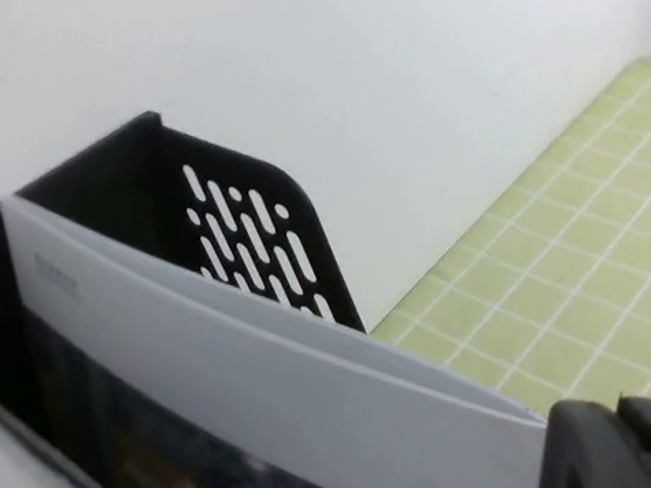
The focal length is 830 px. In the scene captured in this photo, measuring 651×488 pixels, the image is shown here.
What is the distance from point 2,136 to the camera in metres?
0.361

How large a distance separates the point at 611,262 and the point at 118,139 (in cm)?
49.7

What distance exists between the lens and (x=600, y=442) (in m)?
0.101

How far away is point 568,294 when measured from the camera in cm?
72.5

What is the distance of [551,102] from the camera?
87.0 centimetres

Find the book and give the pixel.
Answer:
(259, 380)

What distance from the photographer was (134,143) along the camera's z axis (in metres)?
0.424

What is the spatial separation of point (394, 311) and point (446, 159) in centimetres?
13.8

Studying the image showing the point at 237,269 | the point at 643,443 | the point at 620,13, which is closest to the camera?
the point at 643,443

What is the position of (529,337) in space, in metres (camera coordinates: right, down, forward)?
(0.165, 0.076, 0.685)

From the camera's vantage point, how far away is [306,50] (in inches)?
20.09

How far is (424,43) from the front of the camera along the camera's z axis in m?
0.621

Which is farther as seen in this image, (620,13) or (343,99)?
(620,13)

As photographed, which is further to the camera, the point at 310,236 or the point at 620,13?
the point at 620,13

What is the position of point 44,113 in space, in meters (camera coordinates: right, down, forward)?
(-0.128, -0.060, 0.375)

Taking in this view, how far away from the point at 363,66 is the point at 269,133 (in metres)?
0.099

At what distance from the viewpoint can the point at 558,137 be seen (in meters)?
0.930

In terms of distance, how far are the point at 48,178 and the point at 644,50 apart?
879 millimetres
